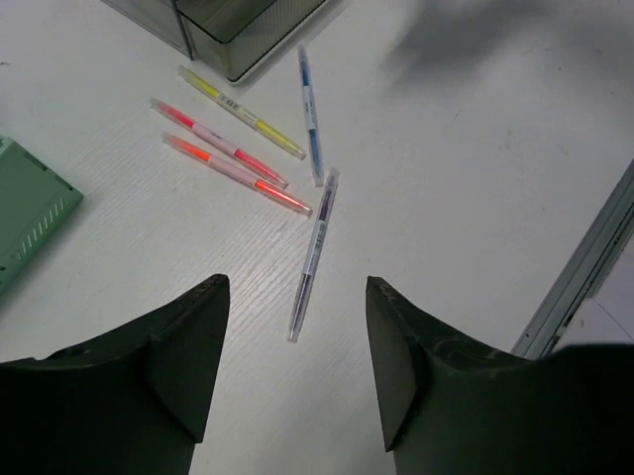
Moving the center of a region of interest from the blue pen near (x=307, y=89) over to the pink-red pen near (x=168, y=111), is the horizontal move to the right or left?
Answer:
left
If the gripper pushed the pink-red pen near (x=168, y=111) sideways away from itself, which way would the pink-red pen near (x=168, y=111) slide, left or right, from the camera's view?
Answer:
left
